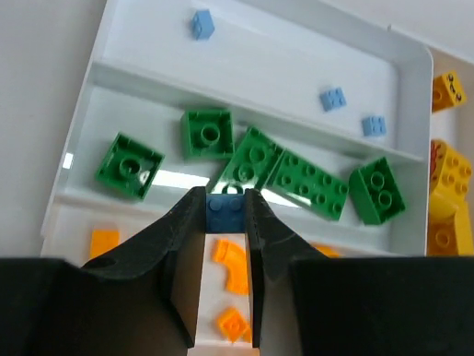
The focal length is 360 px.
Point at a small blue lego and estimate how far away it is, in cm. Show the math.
Position in the image: (225, 211)
Opposite edges: (225, 194), (225, 232)
Size in the image = 232 - 194 = 38 px
Actual size ≈ 1.5 cm
Distance = focal length · actual size / size in the image = 360 · 1.5 / 38 = 14.2 cm
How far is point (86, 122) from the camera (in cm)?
23.4
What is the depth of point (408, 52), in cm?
32.3
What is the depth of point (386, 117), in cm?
33.0
